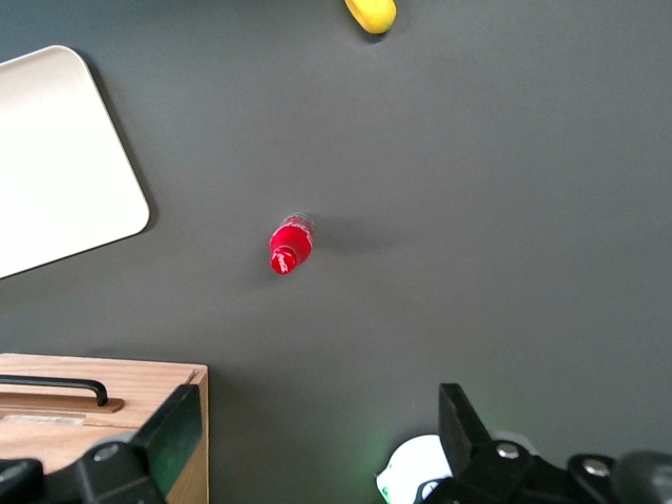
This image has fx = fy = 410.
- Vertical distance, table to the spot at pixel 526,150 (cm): 0.0
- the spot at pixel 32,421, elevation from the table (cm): 15.3
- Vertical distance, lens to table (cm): 59.9
